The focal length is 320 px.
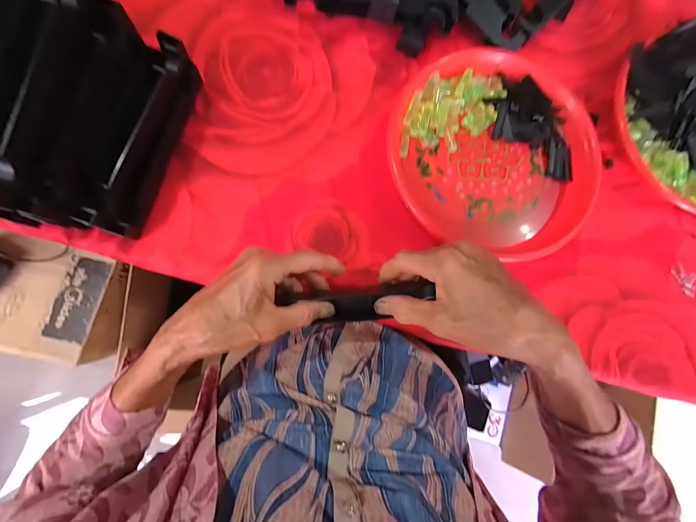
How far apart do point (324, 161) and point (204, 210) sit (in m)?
0.15

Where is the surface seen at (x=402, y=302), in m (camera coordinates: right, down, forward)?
(0.043, 0.033, 0.253)

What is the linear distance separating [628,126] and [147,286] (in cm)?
79.8

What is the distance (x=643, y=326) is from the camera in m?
0.39

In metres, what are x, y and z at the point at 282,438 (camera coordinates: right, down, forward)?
(-0.055, 0.149, 0.266)

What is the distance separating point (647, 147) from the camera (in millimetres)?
381

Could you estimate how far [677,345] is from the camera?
1.283ft

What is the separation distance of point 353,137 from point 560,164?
260mm

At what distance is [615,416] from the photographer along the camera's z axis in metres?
0.24

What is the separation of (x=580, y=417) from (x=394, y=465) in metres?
0.15

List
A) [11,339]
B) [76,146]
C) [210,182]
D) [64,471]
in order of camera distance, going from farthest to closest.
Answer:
[11,339] → [210,182] → [76,146] → [64,471]

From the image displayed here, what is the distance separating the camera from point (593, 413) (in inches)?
9.23

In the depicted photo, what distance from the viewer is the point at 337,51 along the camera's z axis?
0.39 meters

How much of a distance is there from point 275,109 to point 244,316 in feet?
0.86

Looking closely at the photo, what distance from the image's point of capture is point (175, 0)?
374 mm

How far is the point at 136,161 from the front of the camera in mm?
314

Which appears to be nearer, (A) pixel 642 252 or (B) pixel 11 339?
(A) pixel 642 252

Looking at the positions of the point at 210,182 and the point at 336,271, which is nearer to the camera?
the point at 336,271

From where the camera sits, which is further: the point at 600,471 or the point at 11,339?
the point at 11,339

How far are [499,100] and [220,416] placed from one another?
472 mm

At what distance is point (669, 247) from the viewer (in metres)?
0.40

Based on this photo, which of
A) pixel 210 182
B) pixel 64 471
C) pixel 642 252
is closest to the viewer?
pixel 64 471

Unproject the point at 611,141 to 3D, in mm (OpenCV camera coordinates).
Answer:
(337, -154, 406)
